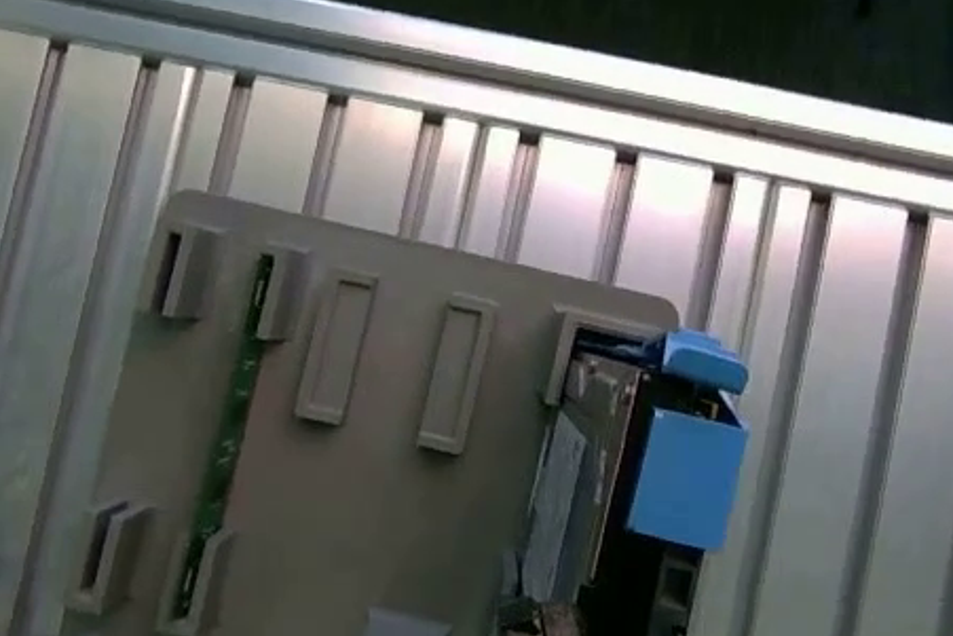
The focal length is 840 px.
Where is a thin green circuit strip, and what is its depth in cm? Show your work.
Position in the image: (212, 506)
Opposite edges: (184, 616), (272, 256)
Span in the image = √((272 − 184)² + (616 − 256)²) = 371 px
True span ≈ 13.4 cm
Depth = focal length × true span ÷ span in the image = 840 × 13.4 ÷ 371 = 30.3 cm
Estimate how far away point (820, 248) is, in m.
0.334
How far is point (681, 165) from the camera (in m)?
0.334
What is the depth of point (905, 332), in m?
0.332
